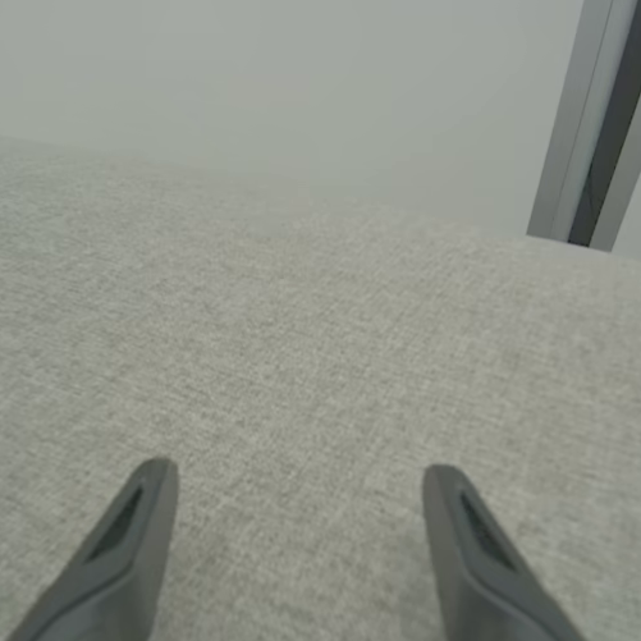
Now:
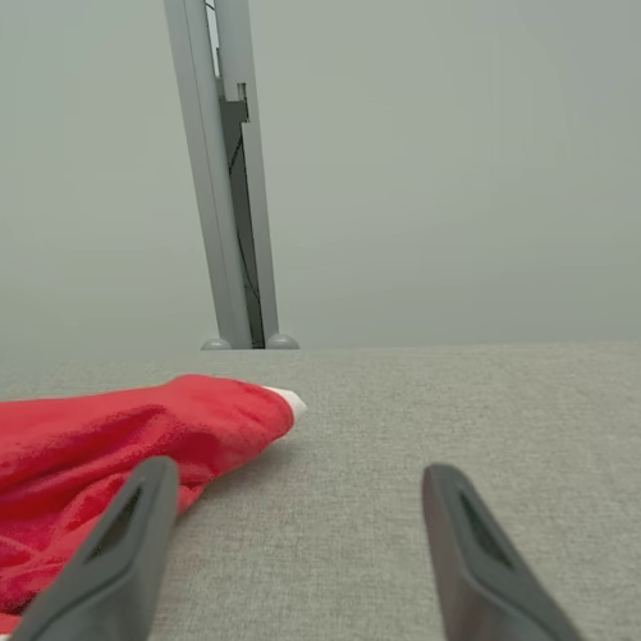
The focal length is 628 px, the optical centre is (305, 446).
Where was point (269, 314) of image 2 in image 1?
[605, 224]
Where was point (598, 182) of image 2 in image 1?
out of view
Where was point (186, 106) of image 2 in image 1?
out of view
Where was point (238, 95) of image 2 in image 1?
out of view
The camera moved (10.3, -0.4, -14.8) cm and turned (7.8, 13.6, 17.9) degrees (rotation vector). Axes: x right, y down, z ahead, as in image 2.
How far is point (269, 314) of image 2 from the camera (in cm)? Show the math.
Same point in image 1: (605, 224)
Lens distortion: small
Without the rotation = (605, 224) rotated by (-7.8, -13.6, -17.9) degrees = (372, 276)
Shift in x = 372 - 269 = 103 px
Pixels from centre = 372 - 305 = 67 px
Depth = (focal length · move right - pixels from centre · move ahead) / shift = (628 · 10.3 - 67 · (-14.8)) / 103 = (6468.4 - (-991.6)) / 103 = 7460 / 103 = 72.4 cm
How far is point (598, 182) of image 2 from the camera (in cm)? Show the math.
Same point in image 1: out of view, so can't triangulate
Depth by eye ≈ 59.8 cm
